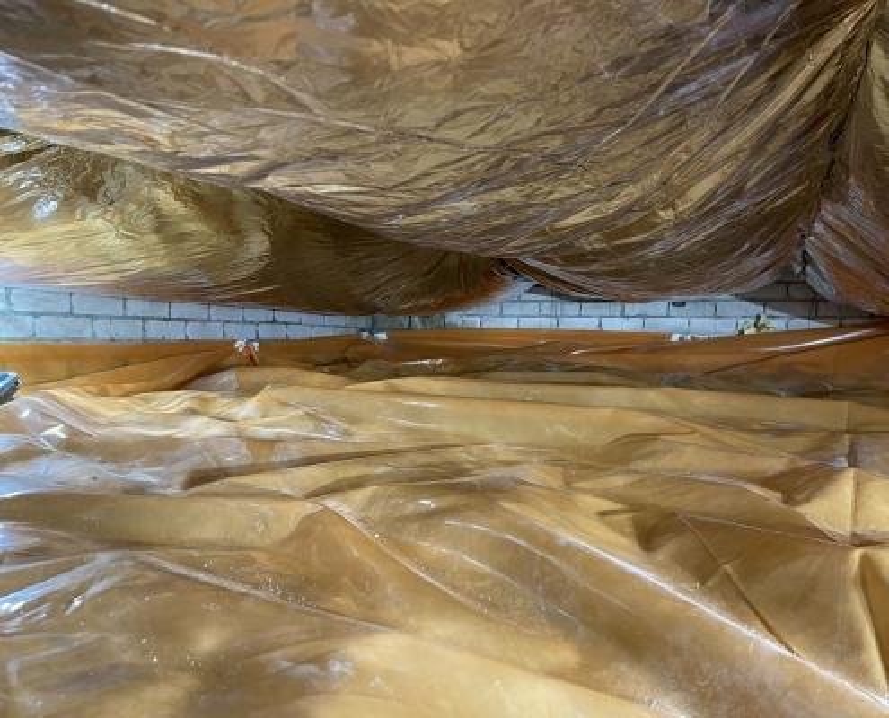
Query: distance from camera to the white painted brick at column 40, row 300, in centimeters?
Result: Around 311 cm.
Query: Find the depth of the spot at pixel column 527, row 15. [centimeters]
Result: Around 149 cm.
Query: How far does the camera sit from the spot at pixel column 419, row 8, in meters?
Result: Around 1.43 m.
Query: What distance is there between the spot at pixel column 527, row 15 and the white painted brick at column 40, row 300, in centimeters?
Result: Around 221 cm.
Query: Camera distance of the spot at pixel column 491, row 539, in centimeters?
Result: Around 165 cm.
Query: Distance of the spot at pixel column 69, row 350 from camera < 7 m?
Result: Yes.
